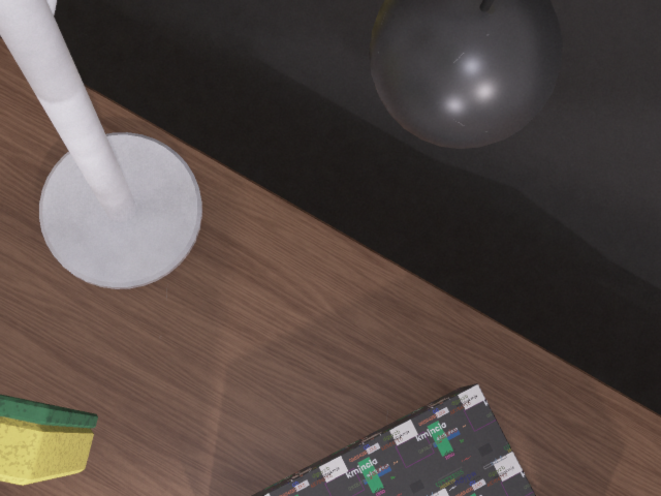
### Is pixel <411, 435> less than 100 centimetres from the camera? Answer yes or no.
Yes.

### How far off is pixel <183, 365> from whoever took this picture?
I'd say 66.9 centimetres.

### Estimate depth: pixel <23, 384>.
65.5 centimetres, roughly.

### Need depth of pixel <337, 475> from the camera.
I'd say 60.8 centimetres.

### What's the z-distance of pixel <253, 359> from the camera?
The depth is 67.5 centimetres.

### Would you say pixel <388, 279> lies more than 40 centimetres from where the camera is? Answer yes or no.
Yes.

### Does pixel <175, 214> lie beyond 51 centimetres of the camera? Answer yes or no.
Yes.

